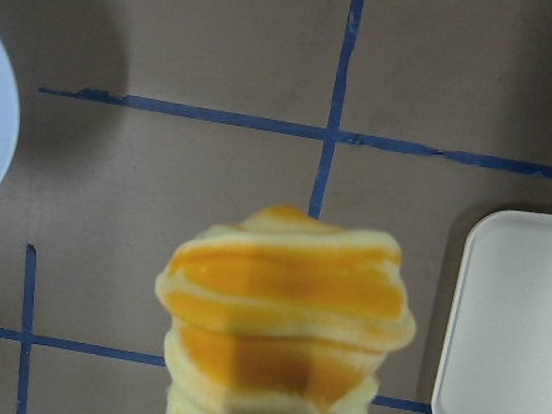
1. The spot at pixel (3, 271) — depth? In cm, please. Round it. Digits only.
53
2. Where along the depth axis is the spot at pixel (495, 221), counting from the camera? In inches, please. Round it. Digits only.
20
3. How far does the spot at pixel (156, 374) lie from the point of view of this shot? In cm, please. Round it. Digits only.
55
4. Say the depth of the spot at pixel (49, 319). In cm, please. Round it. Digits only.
54
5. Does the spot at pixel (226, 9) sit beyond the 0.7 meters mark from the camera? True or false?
false
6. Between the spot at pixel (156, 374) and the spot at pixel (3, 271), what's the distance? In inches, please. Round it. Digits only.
7
